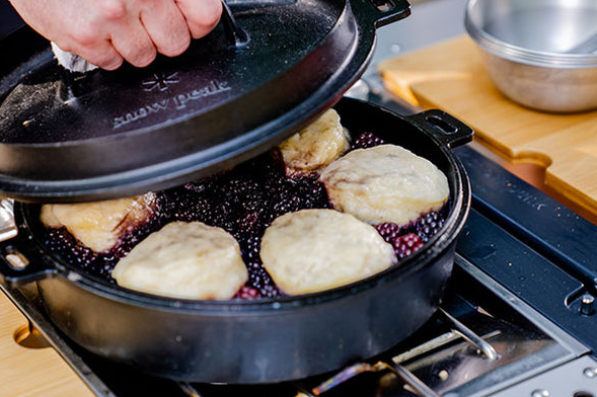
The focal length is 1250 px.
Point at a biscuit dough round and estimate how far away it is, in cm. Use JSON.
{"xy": [184, 263], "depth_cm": 68.6}
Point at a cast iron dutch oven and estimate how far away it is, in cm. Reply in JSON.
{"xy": [254, 321], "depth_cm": 66.0}
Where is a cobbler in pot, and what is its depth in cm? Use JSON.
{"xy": [253, 211], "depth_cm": 76.2}
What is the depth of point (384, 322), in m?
0.69
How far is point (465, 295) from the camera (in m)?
0.78
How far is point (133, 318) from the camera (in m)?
0.68
